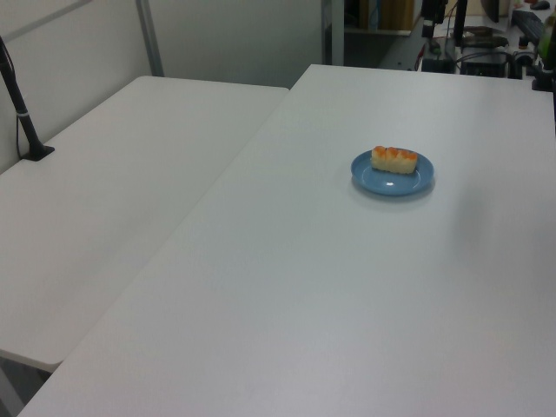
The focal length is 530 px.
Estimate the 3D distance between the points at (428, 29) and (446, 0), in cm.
9.9
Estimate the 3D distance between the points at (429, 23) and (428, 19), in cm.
0.8
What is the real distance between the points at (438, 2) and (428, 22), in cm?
3.9
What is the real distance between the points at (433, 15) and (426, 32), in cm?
4.7
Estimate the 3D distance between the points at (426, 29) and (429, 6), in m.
0.04
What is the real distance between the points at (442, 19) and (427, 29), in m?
0.10
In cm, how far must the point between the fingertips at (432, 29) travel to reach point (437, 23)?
4.4
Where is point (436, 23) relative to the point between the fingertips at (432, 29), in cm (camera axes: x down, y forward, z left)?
-2.5, 3.1, -1.8
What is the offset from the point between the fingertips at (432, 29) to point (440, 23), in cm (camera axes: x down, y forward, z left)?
-2.4, 2.8, -2.5
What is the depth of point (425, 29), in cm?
103.2
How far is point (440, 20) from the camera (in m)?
1.11
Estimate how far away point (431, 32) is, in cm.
103.6
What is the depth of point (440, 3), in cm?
100.7
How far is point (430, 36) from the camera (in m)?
1.04
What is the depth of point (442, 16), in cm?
109.9
